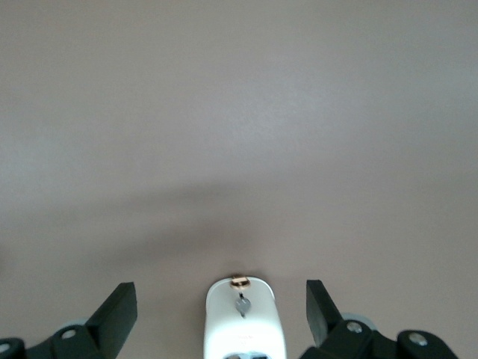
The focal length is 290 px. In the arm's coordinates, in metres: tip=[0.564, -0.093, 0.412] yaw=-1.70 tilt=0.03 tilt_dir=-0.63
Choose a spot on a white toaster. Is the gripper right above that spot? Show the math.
White toaster: pixel (243, 321)
Where the gripper would land: (230, 191)
Gap right in the picture: about 0.019 m
Gap up in the picture: about -0.184 m
Picture right, in the arm's axes = (cos(yaw), sin(yaw)) = (cos(-1.70), sin(-1.70)) = (-0.129, -0.992)
Picture up, in the arm's axes = (-sin(yaw), cos(yaw)) = (0.992, -0.129)
Move = gap right * picture right + gap up * picture up = 0.019 * (-0.129, -0.992) + (-0.184) * (0.992, -0.129) = (-0.185, 0.005) m
New position = tip + move = (0.564, -0.093) + (-0.185, 0.005) = (0.379, -0.088) m
Length of the move = sqrt((-0.185)^2 + 0.005^2) = 0.185 m
Lined up (within 0.02 m)? 0.185 >= 0.02, so no
